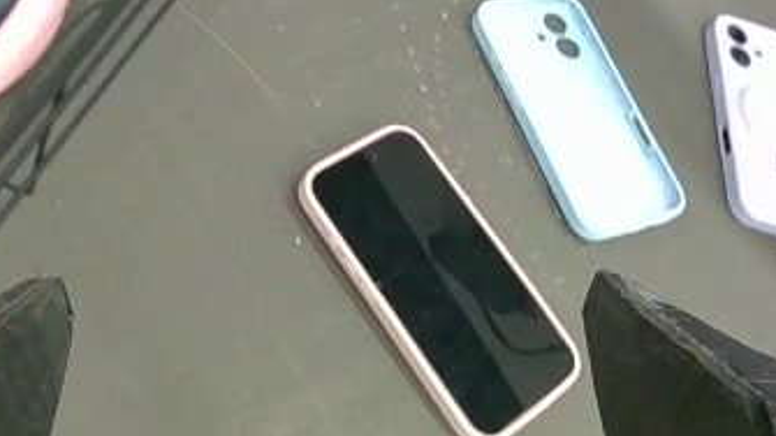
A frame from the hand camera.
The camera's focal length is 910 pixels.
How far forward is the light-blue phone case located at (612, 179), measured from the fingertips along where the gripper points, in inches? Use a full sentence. Projected onto the approach axis, the distance from the fingertips to the light-blue phone case located at (612, 179) comes to 9.6 inches.
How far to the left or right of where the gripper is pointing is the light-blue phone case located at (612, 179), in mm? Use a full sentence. Laterally, the light-blue phone case located at (612, 179) lies away from the gripper tips by 159 millimetres to the right.
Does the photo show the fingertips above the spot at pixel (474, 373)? Yes.
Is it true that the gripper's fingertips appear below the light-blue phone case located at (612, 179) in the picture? Yes.
